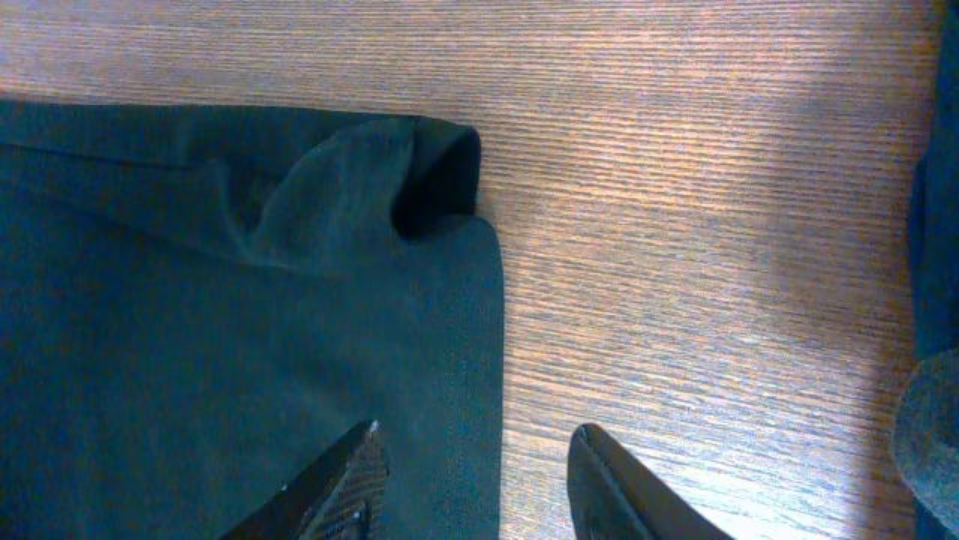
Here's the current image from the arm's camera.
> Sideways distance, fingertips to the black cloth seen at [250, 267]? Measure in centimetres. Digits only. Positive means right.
-9.8
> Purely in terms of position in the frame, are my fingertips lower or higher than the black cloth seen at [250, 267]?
lower
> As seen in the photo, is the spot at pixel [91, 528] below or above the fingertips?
below
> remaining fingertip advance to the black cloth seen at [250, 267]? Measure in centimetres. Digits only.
11.8
